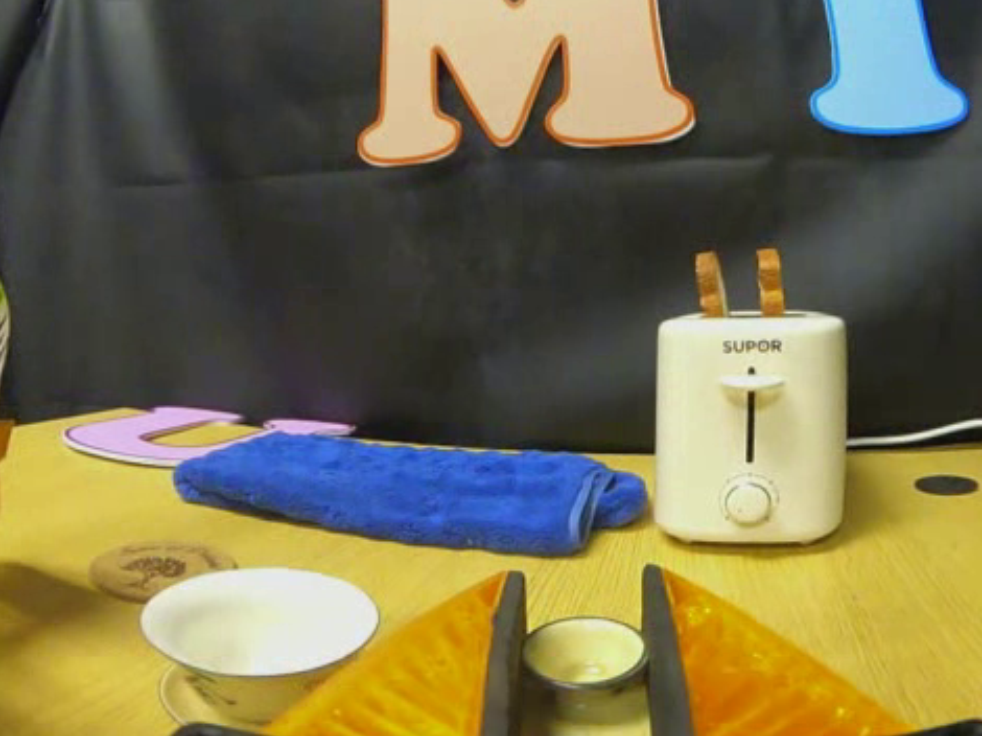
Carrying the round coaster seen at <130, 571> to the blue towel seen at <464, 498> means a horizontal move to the right in the frame.
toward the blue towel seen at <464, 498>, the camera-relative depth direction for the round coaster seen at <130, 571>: farther
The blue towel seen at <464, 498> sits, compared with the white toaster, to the left in the photo.
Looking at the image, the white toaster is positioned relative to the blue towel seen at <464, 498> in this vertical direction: up.
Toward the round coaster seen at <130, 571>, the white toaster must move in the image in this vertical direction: down.
